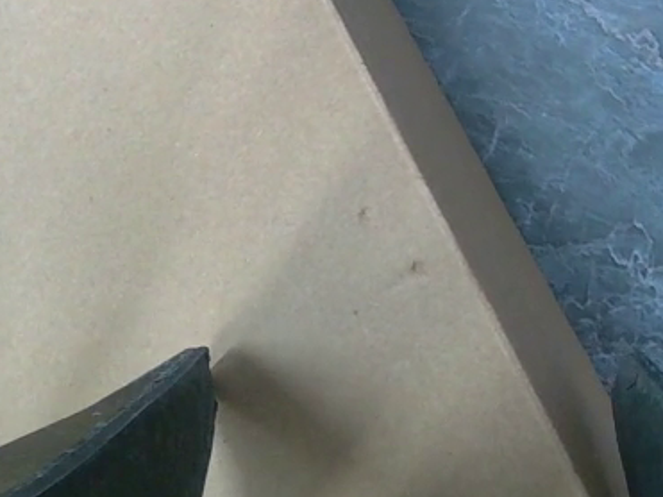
[request] How far back from the lens is the spot at pixel x=184, y=383? Roughly is fine.
[reply] Approx. 131 millimetres
[request] Figure out whether the spot at pixel x=451, y=456 or the spot at pixel x=460, y=174 is nearer the camera.
[reply] The spot at pixel x=451, y=456
[request] So is the spot at pixel x=183, y=488 further from the camera than 71 millimetres, would you say? Answer yes or no.
[reply] Yes
[request] What distance separates the spot at pixel x=183, y=488 from the spot at pixel x=184, y=383? Roughly is fine.
[reply] Approx. 17 millimetres
[request] the depth at the spot at pixel x=369, y=244? Roughly is fine.
[reply] Approx. 143 millimetres
[request] what is distance between the spot at pixel x=260, y=245 and the spot at pixel x=369, y=244
Roughly is fine.
[reply] Approx. 24 millimetres
